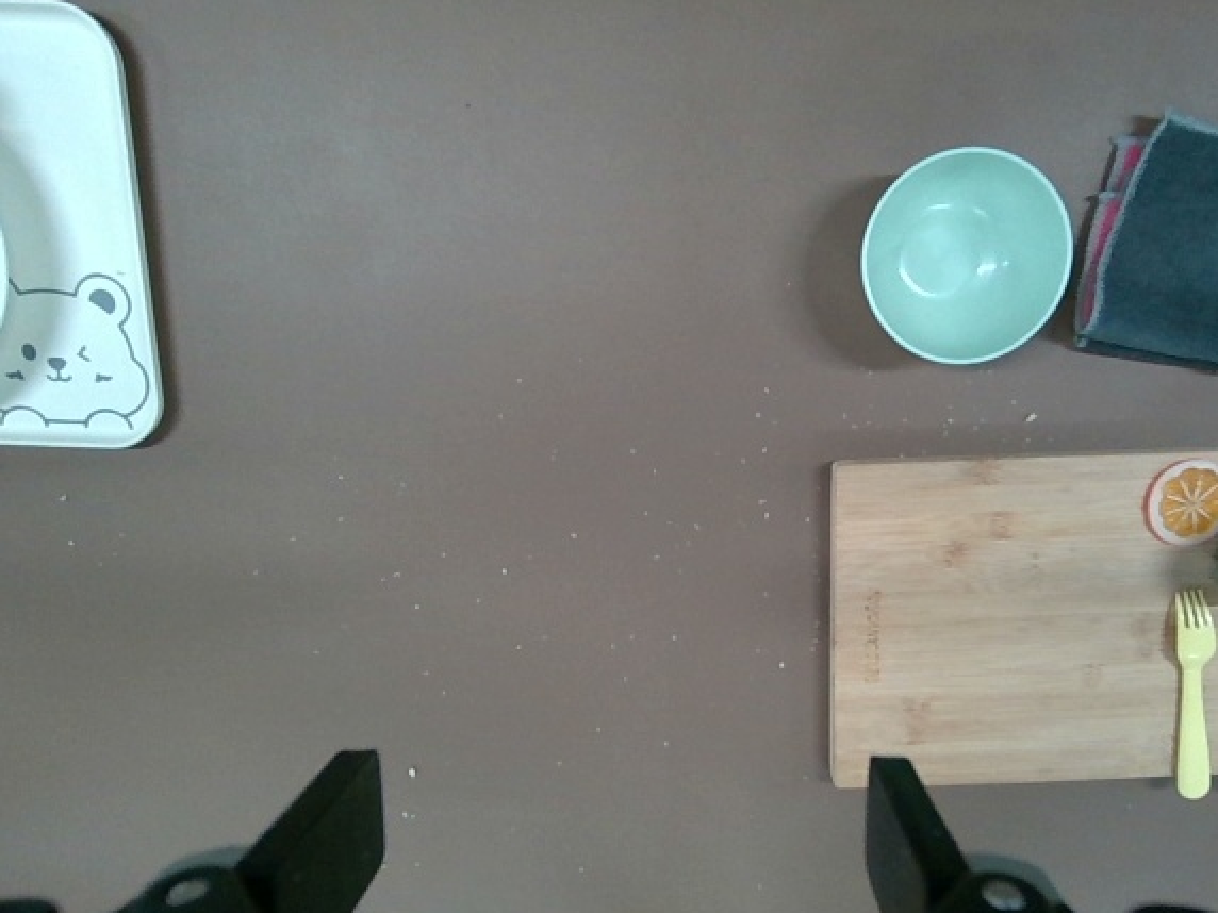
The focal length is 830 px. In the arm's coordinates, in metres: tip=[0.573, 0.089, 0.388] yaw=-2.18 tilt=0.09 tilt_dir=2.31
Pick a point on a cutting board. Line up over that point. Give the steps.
Cutting board: pixel (1006, 588)
Where the gripper would land: (675, 448)
Offset right in the image ≈ 0.221 m
Offset up in the image ≈ -0.095 m
Image right, in the arm's axes = (cos(yaw), sin(yaw)) = (cos(-2.18), sin(-2.18)) = (-0.572, -0.820)
Image up, in the arm's axes = (-sin(yaw), cos(yaw)) = (0.820, -0.572)
Move = offset right · image right + offset up · image up = 0.221 · (-0.572, -0.820) + (-0.095) · (0.820, -0.572) = (-0.204, -0.127) m
Goal = tip + move = (0.573, 0.089) + (-0.204, -0.127) = (0.369, -0.038) m
Distance to move = √((-0.204)² + (-0.127)²) = 0.240 m
Lined up to begin with (within 0.02 m)? 0.240 ≥ 0.02, so no
